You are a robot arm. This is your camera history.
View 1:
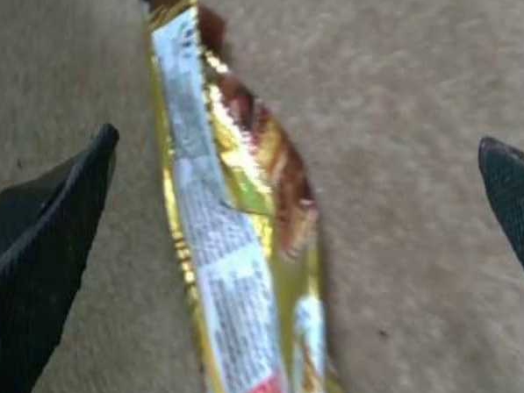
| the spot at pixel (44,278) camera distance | 8.9 cm |
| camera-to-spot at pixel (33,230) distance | 8.5 cm |
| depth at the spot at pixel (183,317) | 18.6 cm |
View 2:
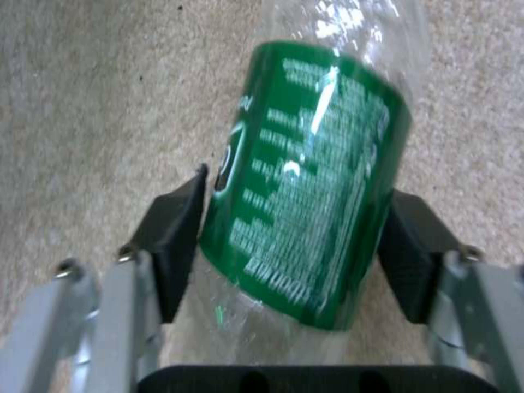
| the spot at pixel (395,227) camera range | 9.2 cm |
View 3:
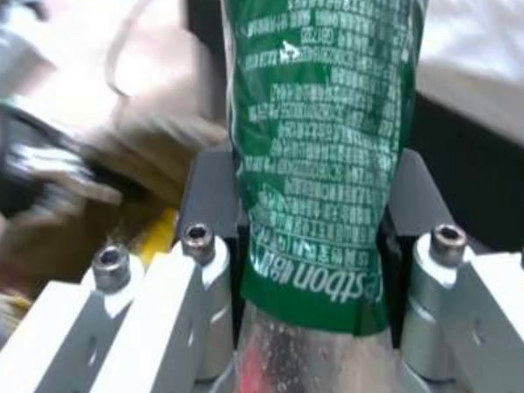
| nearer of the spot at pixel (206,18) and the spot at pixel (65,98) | The spot at pixel (206,18) |
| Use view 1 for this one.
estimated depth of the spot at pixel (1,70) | 21.8 cm |
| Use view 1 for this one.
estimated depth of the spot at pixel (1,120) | 21.1 cm |
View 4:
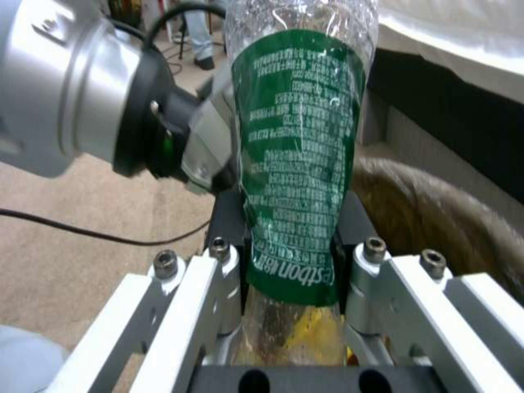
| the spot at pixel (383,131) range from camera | 86.3 cm |
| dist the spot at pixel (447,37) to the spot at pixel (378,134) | 46.1 cm |
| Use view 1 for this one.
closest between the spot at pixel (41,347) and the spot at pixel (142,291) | The spot at pixel (41,347) |
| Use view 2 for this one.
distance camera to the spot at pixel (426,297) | 8.1 cm |
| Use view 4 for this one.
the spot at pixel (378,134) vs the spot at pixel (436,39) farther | The spot at pixel (378,134) |
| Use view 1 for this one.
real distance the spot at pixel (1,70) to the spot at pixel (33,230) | 16.9 cm |
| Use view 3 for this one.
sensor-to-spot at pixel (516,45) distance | 31.4 cm |
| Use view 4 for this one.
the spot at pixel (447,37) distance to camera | 41.7 cm |
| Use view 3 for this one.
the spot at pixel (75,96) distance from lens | 114.7 cm |
